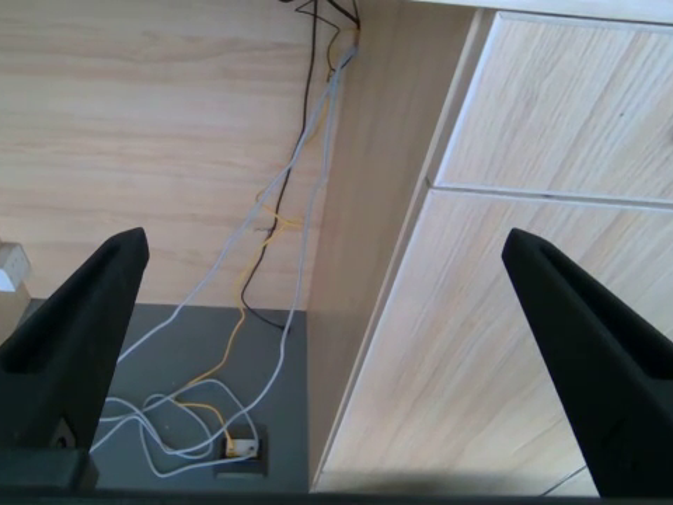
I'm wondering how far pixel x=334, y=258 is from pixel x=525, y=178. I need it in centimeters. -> Around 46.0 cm.
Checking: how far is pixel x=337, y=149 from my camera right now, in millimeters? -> Around 867 mm.
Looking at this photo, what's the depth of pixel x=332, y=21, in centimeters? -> Around 75.6 cm.
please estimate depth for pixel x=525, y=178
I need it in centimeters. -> Around 35.8 cm.
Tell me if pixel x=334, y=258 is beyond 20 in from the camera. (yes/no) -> Yes.
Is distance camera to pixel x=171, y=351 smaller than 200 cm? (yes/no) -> Yes.
